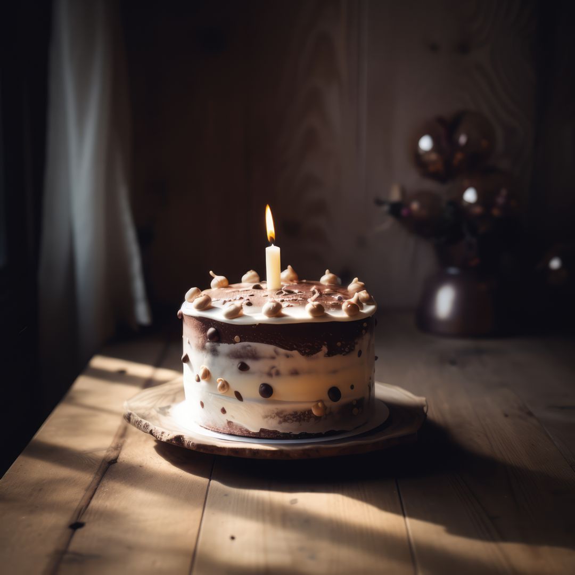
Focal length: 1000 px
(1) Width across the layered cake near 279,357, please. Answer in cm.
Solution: approx. 15.3 cm
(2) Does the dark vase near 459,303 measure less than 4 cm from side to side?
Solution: no
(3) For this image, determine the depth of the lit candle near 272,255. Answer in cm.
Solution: approx. 84.1 cm
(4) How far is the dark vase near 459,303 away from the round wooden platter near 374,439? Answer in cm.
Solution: approx. 55.5 cm
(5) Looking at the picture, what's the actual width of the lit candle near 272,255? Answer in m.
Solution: approx. 0.011 m
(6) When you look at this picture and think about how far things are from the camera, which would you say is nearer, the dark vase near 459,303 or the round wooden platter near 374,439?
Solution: the round wooden platter
